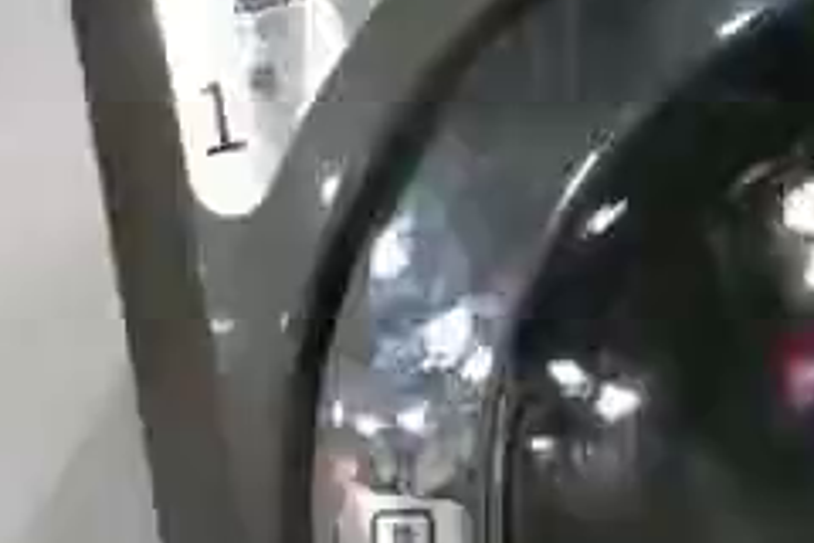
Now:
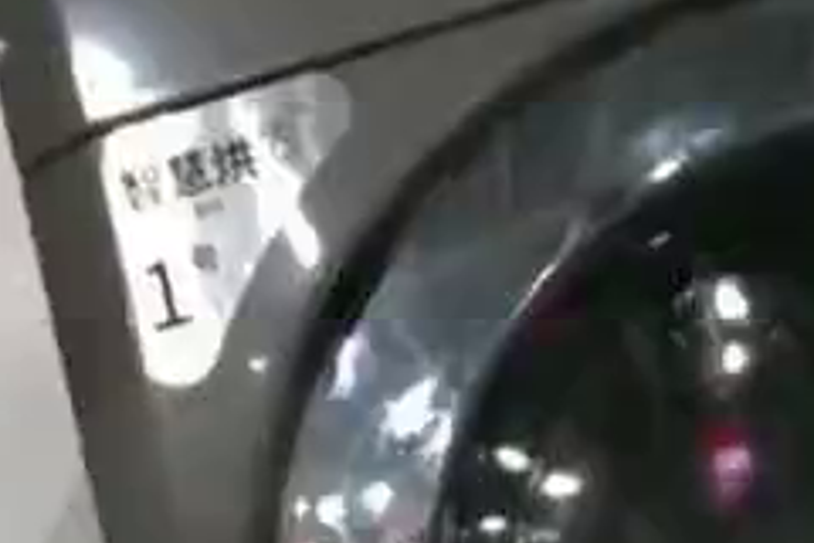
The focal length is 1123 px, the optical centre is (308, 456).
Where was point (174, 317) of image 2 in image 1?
[227, 141]
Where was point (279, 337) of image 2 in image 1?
[338, 169]
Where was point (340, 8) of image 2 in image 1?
out of view
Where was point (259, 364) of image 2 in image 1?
[314, 197]
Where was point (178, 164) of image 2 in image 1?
out of view
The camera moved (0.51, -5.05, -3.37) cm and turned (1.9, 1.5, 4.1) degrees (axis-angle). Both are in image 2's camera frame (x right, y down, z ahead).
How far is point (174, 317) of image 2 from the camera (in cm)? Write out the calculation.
Same point in image 1: (227, 141)
Lens distortion: small
With the camera's turn undone = (227, 141) rotated by (-1.9, -1.5, -4.1) degrees = (177, 188)
Disparity in y = 188 - 317 = -129 px
Pixels from centre = 188 - 456 = -268 px
Depth = (focal length * move down - pixels from centre * move ahead) / disparity = (1123 * (-5.05) - (-268) * (-3.37)) / (-129) = (-5671.15 - 903.16) / (-129) = -6574.31 / (-129) = 51.0 cm
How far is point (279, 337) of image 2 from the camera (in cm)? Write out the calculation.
Same point in image 1: (338, 169)
Lens distortion: small
With the camera's turn undone = (338, 169) rotated by (-1.9, -1.5, -4.1) degrees = (289, 208)
Disparity in y = 208 - 337 = -129 px
Pixels from centre = 208 - 456 = -248 px
Depth = (focal length * move down - pixels from centre * move ahead) / disparity = (1123 * (-5.05) - (-248) * (-3.37)) / (-129) = (-5671.15 - 835.76) / (-129) = -6506.91 / (-129) = 50.4 cm
